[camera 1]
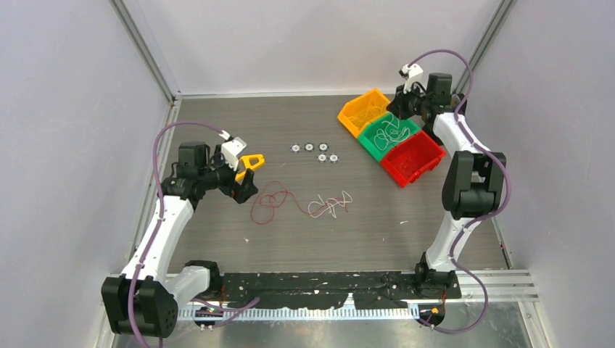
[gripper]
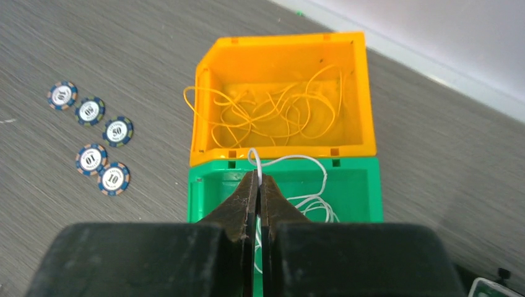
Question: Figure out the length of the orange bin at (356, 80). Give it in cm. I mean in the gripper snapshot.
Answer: 18 centimeters

